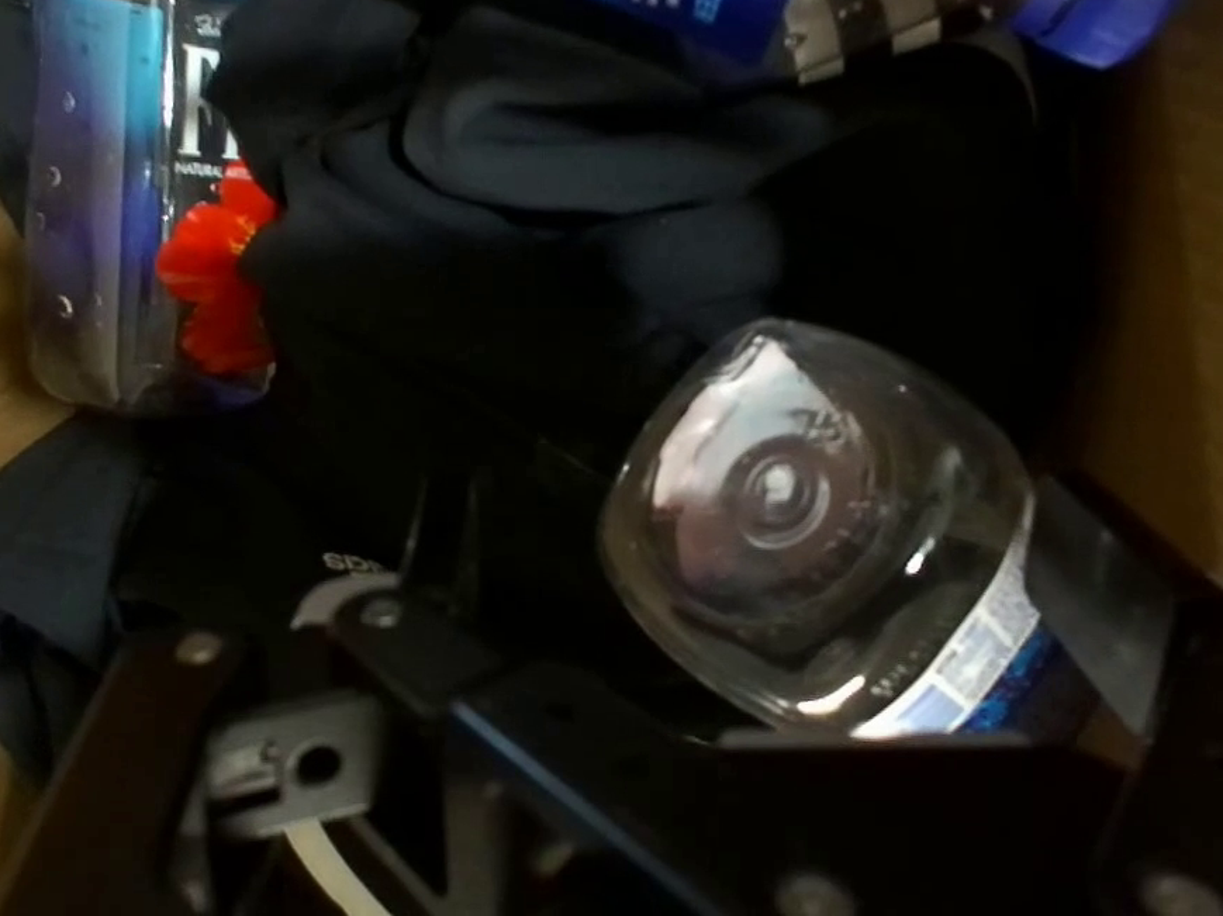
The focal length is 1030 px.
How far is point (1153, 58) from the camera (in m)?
0.20
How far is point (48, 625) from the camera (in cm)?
26.6
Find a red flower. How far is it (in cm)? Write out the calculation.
Position in the image: (225, 341)
Endpoints: (213, 373), (216, 203)
Size in pixels = sqrt((216 - 213)^2 + (373 - 203)^2) = 170 px
True size ≈ 4.9 cm
Distance from the camera = focal length * true size / size in pixels = 1030 * 4.9 / 170 = 29.7 cm
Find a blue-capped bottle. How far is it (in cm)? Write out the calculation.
Position in the image: (149, 207)
Endpoints: (30, 158), (238, 158)
Size in pixels = 238 - 30 = 208 px
True size ≈ 5.9 cm
Distance from the camera = focal length * true size / size in pixels = 1030 * 5.9 / 208 = 29.2 cm
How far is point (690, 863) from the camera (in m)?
0.07
